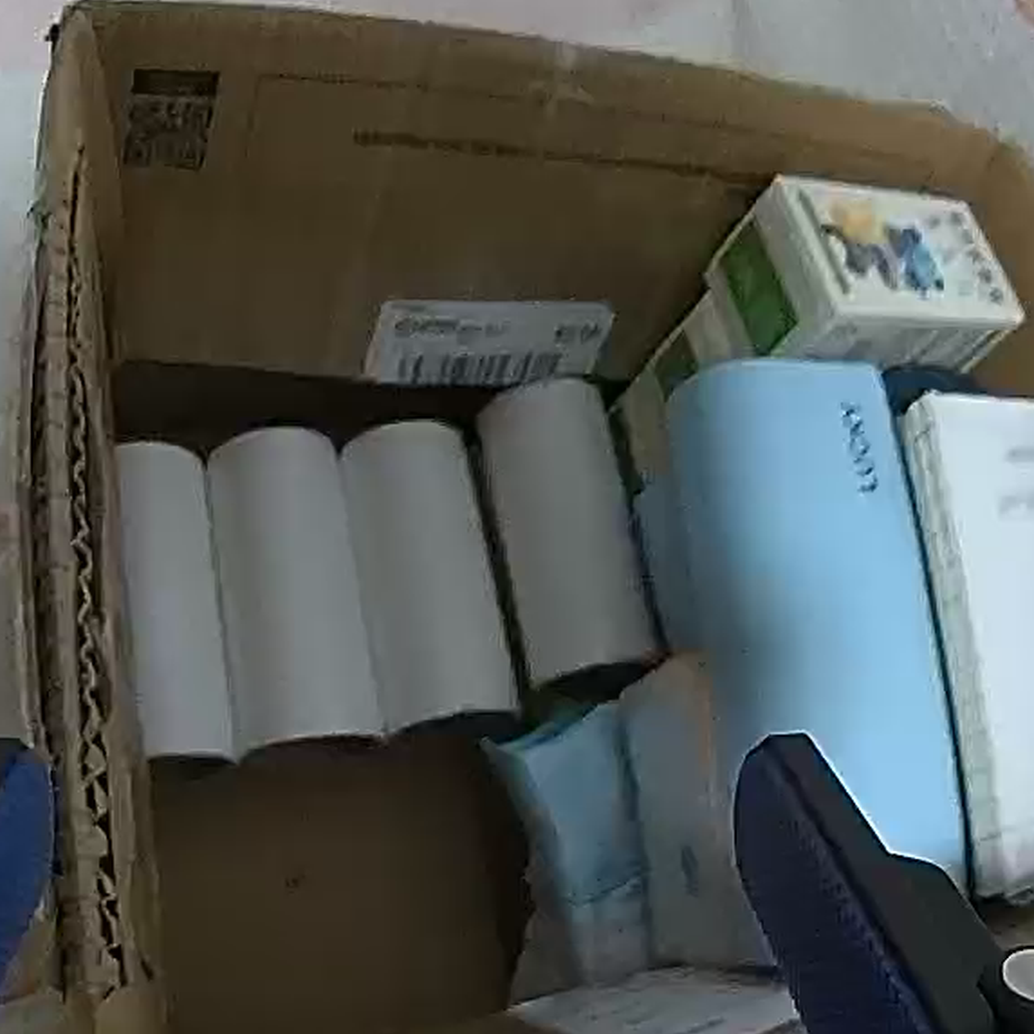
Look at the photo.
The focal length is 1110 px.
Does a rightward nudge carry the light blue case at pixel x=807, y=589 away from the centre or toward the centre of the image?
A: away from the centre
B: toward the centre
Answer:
A
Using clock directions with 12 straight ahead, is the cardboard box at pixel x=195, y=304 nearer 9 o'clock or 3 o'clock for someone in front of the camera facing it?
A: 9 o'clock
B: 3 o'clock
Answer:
B
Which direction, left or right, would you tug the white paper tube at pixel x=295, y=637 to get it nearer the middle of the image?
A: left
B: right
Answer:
B
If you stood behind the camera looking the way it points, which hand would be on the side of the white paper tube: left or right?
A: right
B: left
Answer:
B
